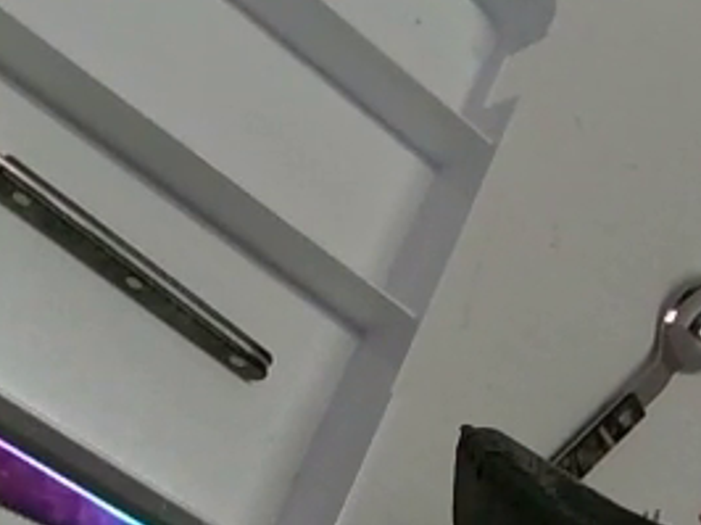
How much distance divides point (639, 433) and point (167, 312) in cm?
23.2

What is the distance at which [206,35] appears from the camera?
0.382 m

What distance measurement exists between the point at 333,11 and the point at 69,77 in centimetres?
10.3

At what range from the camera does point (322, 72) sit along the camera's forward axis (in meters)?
0.408

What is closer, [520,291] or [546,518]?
[546,518]

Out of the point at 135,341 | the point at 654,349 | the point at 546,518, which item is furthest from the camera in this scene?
the point at 654,349

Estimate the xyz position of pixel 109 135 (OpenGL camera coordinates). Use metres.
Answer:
(-0.082, 0.043, -0.346)

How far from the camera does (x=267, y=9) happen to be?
0.390 metres

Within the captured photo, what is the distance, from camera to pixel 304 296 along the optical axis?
0.385 meters

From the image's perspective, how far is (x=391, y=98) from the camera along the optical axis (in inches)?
16.12

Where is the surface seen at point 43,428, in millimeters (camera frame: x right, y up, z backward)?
(-91, -49, -298)

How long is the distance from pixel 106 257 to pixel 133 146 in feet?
0.127

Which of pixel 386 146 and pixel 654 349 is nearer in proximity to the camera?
pixel 386 146

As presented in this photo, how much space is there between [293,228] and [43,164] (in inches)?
3.44

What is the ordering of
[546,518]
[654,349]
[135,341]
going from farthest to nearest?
[654,349], [135,341], [546,518]

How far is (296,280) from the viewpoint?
0.382 m

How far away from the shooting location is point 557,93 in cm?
48.2

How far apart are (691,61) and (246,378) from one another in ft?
0.977

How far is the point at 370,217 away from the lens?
1.343 feet

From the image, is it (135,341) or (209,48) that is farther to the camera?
(209,48)

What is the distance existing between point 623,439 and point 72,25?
0.289 meters

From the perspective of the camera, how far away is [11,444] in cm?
30.9

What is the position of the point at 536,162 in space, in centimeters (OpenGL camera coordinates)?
(7.9, 4.3, -46.7)
